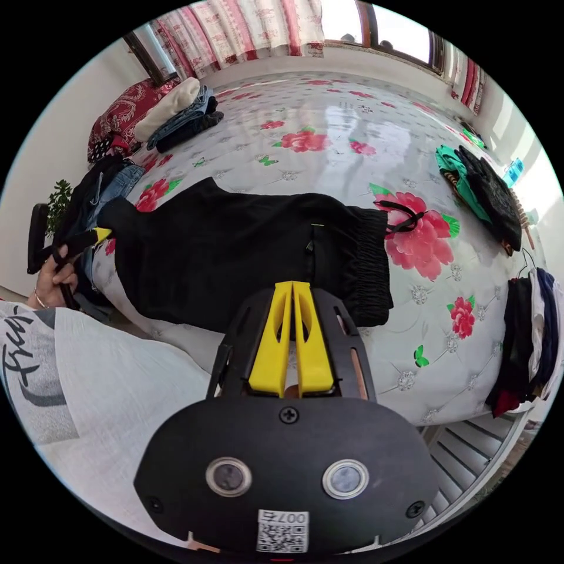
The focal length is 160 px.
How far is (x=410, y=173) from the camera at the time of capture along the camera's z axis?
0.26 m

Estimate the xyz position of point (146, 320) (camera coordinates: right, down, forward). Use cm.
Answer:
(-28.4, 6.8, 27.3)

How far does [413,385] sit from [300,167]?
1.485 feet

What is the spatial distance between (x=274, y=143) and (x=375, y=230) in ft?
1.20

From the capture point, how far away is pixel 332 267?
0.21m

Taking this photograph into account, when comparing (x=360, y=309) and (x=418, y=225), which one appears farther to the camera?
(x=418, y=225)

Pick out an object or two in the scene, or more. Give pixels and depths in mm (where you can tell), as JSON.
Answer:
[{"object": "white shirt", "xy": [106, 376]}, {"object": "flowered bed", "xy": [353, 117]}, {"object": "red pillow", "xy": [117, 117]}, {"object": "black shorts", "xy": [235, 252], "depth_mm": 248}]

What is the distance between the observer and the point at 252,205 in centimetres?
25.9

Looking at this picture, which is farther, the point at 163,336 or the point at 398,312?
the point at 163,336

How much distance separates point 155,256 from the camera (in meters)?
0.28

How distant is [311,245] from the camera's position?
0.707 ft

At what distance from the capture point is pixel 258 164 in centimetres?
31.9

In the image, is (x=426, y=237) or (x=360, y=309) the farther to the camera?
(x=426, y=237)

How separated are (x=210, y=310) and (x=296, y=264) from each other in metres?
0.15

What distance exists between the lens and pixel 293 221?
0.771 feet

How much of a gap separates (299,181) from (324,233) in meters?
0.15

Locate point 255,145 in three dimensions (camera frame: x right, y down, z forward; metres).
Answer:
(-0.071, -0.385, 0.345)

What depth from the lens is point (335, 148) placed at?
0.996ft
